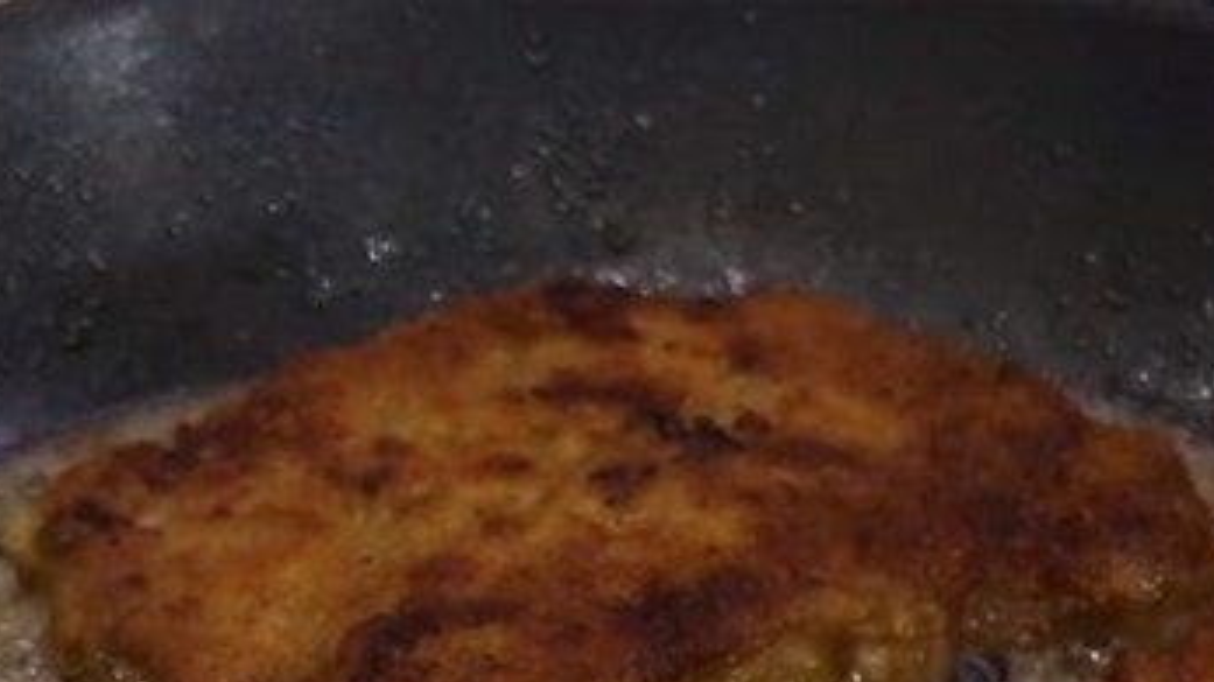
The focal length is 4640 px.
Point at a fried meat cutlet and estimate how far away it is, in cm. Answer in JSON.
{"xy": [586, 547], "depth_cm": 54.6}
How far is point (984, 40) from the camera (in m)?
0.603
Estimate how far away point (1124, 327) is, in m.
0.606
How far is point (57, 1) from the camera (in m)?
0.591
